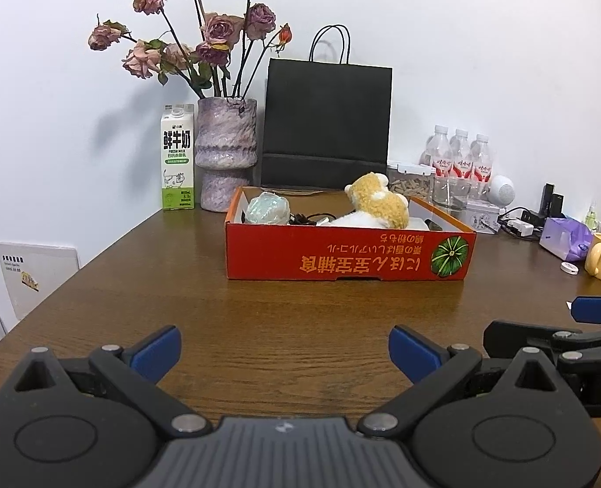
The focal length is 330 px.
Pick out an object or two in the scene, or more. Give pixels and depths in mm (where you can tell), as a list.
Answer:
- shallow red cardboard box (345, 256): 392 mm
- black paper bag (326, 122): 633 mm
- yellow-and-white plush toy (377, 200): 408 mm
- black cable (304, 219)
- milk carton (177, 158): 658 mm

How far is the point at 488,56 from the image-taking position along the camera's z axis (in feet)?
2.181

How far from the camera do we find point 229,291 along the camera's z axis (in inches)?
14.43

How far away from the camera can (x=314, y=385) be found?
0.235m

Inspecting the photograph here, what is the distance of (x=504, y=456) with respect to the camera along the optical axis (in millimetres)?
42

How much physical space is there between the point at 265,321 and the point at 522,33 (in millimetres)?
1017

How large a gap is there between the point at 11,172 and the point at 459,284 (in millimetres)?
1240

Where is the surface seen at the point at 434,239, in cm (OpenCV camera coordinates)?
(17.2, -0.6, 39.7)

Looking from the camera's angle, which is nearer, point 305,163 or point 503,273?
point 503,273

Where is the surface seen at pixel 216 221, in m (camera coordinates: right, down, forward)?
(-0.163, -0.044, 0.620)

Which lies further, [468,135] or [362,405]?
[468,135]

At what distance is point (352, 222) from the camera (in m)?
0.403

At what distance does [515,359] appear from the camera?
0.079m

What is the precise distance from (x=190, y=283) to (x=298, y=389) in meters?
0.209

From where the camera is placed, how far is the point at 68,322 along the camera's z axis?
0.271 metres

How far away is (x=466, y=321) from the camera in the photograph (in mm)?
329

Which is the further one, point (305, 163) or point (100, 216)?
point (100, 216)

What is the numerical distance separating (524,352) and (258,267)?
0.329 meters
